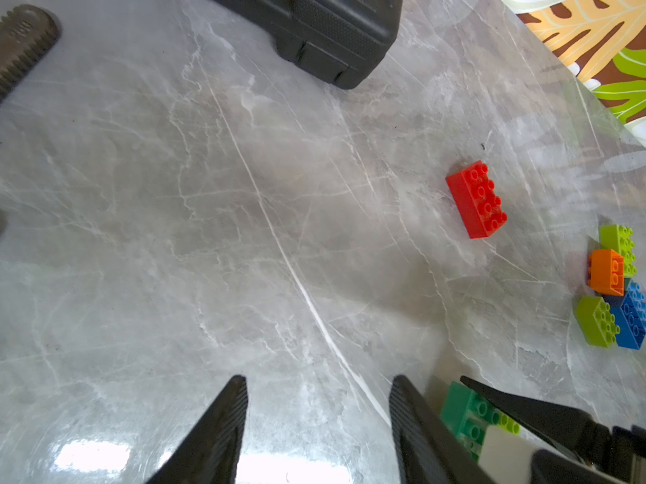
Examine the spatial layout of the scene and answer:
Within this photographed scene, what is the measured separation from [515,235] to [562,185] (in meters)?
0.123

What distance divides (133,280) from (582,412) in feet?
0.870

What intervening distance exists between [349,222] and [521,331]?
0.759 feet

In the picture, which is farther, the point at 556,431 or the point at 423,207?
the point at 423,207

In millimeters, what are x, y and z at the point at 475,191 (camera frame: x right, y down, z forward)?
(142, -44, 256)

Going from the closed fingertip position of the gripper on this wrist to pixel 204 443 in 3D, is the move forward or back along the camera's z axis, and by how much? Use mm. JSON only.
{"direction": "back", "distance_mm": 30}

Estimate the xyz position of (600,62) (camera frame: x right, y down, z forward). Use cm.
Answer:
(41.9, -25.5, 41.5)

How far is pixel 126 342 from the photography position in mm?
152

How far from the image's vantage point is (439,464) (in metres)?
0.062

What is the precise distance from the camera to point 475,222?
26.4cm

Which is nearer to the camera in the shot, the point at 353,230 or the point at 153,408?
the point at 153,408

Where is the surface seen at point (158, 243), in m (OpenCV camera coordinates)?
(-0.100, 0.001, 0.163)

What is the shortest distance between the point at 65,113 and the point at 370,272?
0.218 m

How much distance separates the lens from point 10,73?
5.37 inches

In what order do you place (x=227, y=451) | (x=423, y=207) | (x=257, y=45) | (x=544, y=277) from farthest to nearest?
(x=544, y=277), (x=423, y=207), (x=257, y=45), (x=227, y=451)

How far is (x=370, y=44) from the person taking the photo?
177 mm

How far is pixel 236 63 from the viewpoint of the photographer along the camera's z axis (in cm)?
19.3

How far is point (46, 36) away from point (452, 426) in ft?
1.151

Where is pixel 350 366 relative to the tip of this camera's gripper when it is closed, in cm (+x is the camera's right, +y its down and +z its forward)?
(2.2, 4.0, 11.3)

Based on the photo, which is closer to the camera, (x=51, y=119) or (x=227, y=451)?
(x=227, y=451)

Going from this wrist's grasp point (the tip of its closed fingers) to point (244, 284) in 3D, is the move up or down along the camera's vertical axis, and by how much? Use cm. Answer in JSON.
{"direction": "up", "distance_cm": 2.3}

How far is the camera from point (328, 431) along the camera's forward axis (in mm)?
197

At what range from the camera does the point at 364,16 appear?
0.543 feet

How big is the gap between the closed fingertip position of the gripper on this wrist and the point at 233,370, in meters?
0.100

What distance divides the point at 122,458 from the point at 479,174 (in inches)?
12.96

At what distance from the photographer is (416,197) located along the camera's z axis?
0.829 ft

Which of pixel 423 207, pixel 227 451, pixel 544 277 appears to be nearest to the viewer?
pixel 227 451
